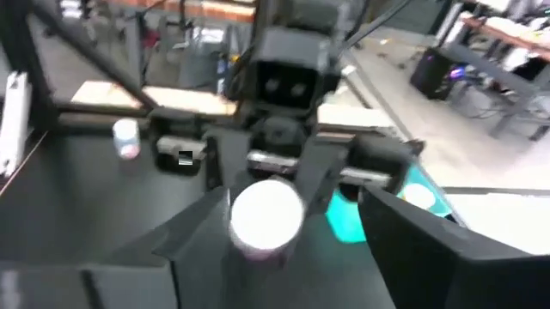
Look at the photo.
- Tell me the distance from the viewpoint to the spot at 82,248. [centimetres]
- 34.3 cm.
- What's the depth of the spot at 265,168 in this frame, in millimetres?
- 203 mm.
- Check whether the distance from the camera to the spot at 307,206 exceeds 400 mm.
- No.
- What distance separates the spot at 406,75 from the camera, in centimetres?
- 355.4 cm.
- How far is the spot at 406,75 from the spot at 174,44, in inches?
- 110.1 in.
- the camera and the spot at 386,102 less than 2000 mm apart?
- No.
